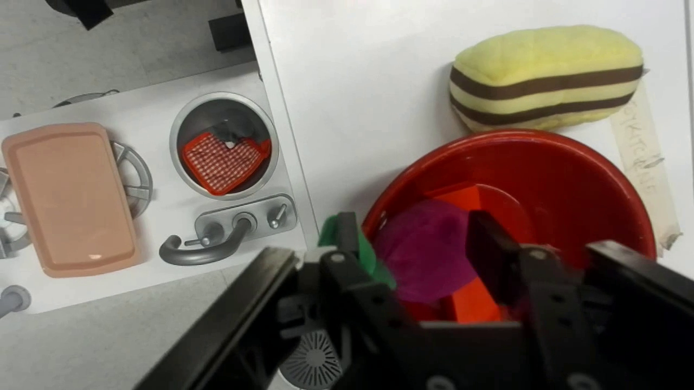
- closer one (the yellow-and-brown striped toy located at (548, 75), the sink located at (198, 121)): The yellow-and-brown striped toy
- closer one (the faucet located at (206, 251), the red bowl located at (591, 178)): The red bowl
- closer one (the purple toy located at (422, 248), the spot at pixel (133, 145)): The purple toy located at (422, 248)
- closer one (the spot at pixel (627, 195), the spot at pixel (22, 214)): The spot at pixel (627, 195)
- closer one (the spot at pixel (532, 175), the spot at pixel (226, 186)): The spot at pixel (532, 175)
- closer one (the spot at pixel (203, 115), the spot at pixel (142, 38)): The spot at pixel (203, 115)
